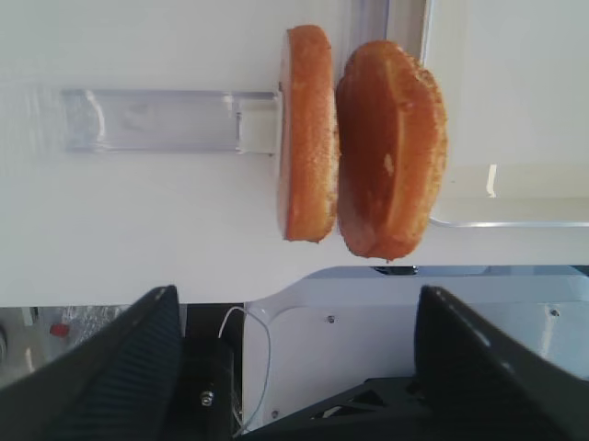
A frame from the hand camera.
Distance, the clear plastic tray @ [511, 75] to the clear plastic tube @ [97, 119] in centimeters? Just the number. 23.0
